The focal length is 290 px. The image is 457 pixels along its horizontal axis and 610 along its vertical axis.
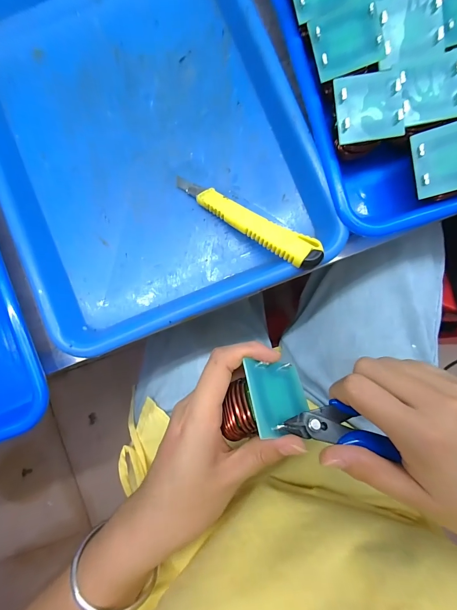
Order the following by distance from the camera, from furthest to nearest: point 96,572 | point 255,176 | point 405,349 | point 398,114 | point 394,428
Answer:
1. point 405,349
2. point 255,176
3. point 398,114
4. point 96,572
5. point 394,428

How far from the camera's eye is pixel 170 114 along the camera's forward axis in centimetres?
26.3

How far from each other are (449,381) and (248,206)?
0.192 meters

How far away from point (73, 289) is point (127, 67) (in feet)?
0.674

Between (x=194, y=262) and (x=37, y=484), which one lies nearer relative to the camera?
(x=194, y=262)

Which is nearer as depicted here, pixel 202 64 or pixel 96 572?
pixel 96 572

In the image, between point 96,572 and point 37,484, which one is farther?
point 37,484

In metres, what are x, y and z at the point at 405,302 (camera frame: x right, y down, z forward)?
(0.186, -0.003, 0.309)

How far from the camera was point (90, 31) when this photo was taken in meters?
0.266

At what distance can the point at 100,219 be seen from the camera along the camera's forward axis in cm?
25.9

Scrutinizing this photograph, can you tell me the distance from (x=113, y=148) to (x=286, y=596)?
1.103ft

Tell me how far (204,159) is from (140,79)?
0.094m

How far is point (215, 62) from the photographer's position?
265 mm

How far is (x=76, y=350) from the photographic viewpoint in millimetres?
223

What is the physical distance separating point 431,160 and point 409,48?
0.279 ft

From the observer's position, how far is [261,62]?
0.239 m

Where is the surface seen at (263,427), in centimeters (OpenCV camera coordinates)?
(1.9, 6.5, 15.7)

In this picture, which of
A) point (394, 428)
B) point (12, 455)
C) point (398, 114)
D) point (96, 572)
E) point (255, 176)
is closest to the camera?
point (394, 428)

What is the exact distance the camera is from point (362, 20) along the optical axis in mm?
210

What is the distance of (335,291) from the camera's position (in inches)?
14.02

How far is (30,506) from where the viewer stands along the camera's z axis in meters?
1.006

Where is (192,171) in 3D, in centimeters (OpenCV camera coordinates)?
(-3.1, -11.7, 25.9)

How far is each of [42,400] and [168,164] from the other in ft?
0.722
